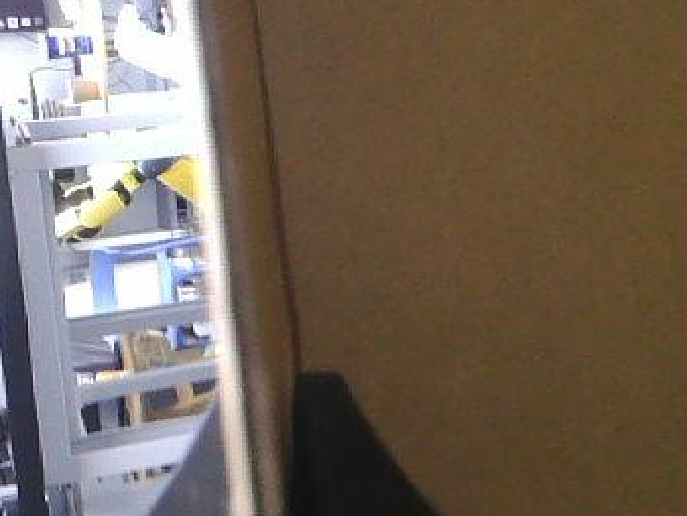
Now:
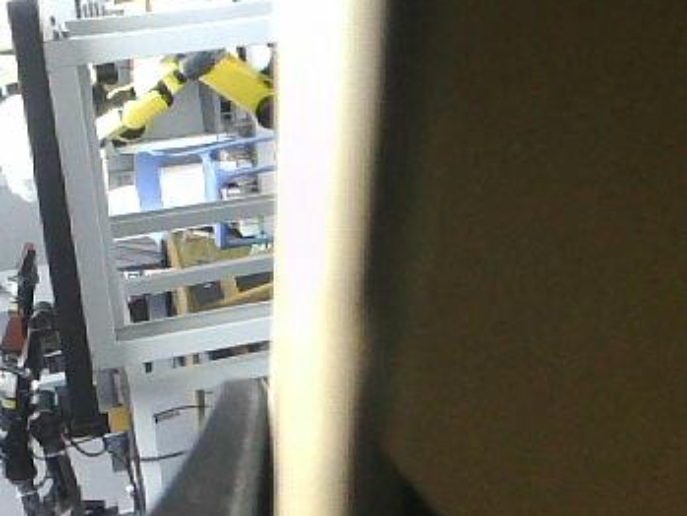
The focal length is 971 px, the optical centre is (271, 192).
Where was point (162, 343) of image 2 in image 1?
[116, 457]
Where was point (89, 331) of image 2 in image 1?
[43, 444]
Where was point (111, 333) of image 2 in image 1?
[65, 447]
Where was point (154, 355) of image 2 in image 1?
[108, 469]
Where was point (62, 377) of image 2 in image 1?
[11, 491]
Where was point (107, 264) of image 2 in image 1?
[63, 375]
